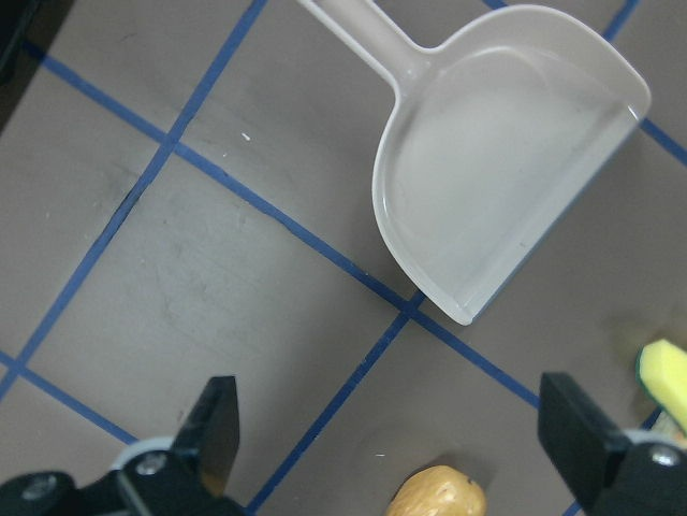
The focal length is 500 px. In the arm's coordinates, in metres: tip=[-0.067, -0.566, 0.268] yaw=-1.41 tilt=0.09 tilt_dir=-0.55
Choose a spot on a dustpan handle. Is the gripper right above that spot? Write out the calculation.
Dustpan handle: at (359, 22)
Going straight down, the gripper lands at: (354, 260)
Offset right in the picture ≈ 0.003 m
Offset up in the picture ≈ 0.171 m
Picture right, in the arm's axes = (cos(yaw), sin(yaw)) = (cos(-1.41), sin(-1.41)) = (0.160, -0.987)
Picture up, in the arm's axes = (-sin(yaw), cos(yaw)) = (0.987, 0.160)
Move = offset right × picture right + offset up × picture up = 0.003 × (0.160, -0.987) + 0.171 × (0.987, 0.160) = (0.169, 0.024) m
New position = tip + move = (-0.067, -0.566) + (0.169, 0.024) = (0.102, -0.542) m
Length of the move = √(0.169² + 0.024²) = 0.171 m
Lined up (within 0.02 m)? 0.171 ≥ 0.02, so no
